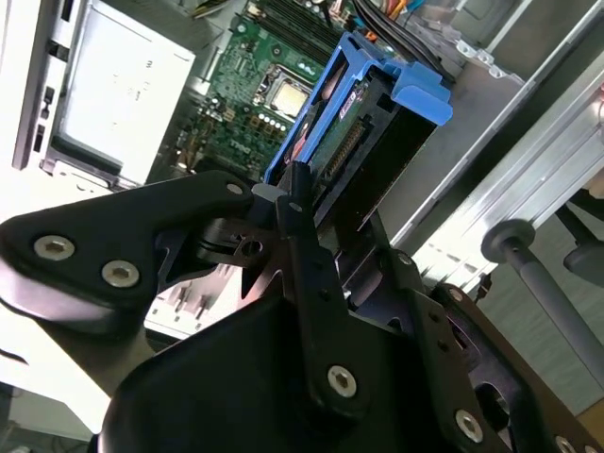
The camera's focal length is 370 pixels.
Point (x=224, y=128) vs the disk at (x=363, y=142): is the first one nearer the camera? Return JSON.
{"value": false}
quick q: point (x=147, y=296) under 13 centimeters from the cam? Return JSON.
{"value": true}
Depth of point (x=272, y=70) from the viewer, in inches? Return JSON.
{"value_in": 16.4}
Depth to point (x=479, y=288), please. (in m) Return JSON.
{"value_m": 0.597}
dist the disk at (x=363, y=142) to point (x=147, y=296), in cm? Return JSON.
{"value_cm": 9.2}
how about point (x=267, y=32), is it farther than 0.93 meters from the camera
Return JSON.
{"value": false}
